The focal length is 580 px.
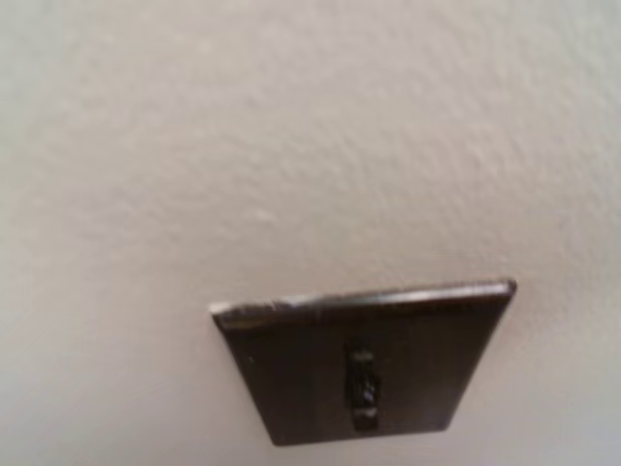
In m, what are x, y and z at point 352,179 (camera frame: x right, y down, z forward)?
(0.005, -0.009, 0.092)

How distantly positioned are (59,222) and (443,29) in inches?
2.62

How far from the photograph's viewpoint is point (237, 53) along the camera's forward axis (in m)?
0.077

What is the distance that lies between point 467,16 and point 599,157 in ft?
0.113

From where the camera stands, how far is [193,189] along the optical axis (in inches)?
3.63

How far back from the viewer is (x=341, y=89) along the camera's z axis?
0.265ft

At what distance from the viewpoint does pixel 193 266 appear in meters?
0.106

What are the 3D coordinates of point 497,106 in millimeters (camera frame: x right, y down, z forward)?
(26, -19, 84)

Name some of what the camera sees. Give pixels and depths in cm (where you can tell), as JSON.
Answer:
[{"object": "plate", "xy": [407, 339], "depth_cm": 12.3}, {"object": "small toggle", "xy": [362, 385]}]

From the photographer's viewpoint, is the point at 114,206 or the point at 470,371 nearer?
the point at 114,206

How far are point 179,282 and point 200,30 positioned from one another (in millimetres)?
51

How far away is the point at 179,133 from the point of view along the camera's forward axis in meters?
0.085

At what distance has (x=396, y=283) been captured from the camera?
4.46 inches

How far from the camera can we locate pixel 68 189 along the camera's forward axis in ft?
0.298

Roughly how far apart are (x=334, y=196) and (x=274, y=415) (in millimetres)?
88

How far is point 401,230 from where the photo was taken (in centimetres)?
10.1
